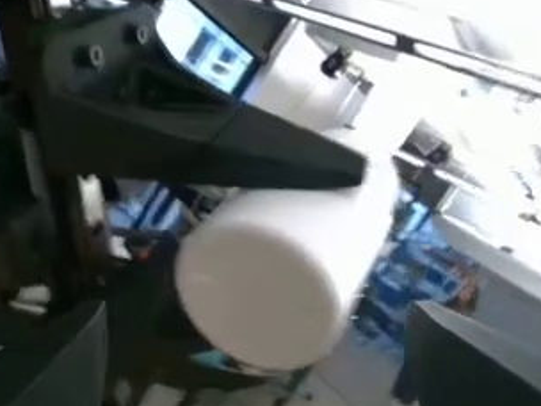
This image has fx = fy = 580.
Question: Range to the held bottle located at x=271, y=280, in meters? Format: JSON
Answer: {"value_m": 0.125}

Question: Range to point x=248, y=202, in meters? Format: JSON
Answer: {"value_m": 0.134}

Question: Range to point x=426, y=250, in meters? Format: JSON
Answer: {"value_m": 4.743}

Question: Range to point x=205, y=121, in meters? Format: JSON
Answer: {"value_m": 0.142}

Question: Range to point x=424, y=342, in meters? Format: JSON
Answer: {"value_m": 0.101}

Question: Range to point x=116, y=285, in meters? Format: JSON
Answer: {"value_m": 0.179}

